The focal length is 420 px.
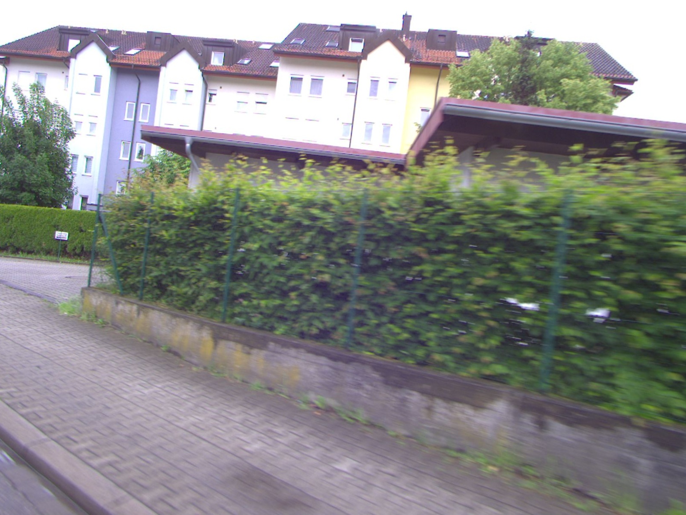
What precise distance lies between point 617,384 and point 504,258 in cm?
125

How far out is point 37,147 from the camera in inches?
934

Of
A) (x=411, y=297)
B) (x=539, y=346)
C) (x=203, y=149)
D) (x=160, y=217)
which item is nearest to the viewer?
(x=539, y=346)

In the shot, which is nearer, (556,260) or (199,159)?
(556,260)

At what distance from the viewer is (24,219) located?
1699 cm

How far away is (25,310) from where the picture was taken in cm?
704

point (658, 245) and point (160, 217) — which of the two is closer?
point (658, 245)

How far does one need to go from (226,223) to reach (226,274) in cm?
66

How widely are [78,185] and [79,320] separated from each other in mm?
28404

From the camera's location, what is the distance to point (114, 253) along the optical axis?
6.85 metres

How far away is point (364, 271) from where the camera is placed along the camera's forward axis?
5005mm

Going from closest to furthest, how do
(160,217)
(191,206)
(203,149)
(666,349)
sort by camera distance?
(666,349)
(191,206)
(160,217)
(203,149)

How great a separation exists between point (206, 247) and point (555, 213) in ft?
13.7

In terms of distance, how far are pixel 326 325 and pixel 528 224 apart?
230cm

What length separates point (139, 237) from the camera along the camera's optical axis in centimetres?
671

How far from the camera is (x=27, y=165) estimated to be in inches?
902

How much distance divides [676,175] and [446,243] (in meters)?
1.82

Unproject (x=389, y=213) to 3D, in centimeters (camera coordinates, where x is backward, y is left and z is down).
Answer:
(-441, -48, -44)

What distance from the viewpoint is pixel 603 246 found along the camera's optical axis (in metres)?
3.56

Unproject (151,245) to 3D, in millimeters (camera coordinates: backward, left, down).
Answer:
(-6840, 3146, -191)

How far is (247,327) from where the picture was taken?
5268mm

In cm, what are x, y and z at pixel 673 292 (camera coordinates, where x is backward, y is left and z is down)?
(-317, -242, 25)

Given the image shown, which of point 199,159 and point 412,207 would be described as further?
point 199,159
